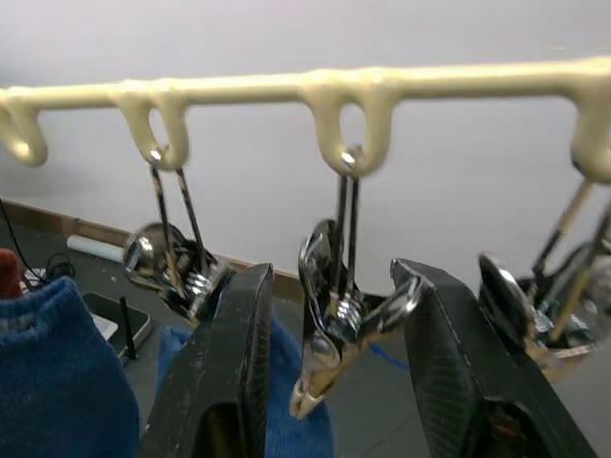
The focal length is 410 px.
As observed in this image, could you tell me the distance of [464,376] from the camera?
66mm

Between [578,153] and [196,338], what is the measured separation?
8.0 cm

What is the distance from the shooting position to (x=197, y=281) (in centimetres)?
9.4

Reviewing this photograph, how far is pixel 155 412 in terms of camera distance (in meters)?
0.060

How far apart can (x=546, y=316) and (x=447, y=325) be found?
21 millimetres

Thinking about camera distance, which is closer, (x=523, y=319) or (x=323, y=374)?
(x=523, y=319)

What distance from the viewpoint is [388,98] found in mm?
69

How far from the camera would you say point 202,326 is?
73 mm

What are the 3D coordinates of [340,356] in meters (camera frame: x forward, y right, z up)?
(0.096, 0.008, -0.030)

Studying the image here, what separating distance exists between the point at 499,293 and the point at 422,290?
0.016 metres

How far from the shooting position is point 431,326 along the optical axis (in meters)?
0.081

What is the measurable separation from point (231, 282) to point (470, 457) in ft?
0.178

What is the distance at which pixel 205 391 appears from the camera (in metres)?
0.061

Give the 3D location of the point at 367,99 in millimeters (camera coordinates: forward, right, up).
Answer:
(69, 11, 22)

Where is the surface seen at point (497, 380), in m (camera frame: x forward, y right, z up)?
(0.063, 0.030, -0.023)

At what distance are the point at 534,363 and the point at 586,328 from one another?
0.072 feet

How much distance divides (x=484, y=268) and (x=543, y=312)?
0.52 inches

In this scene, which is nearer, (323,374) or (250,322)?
(250,322)

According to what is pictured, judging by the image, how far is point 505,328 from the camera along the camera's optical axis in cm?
7.3

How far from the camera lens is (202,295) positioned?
0.091m
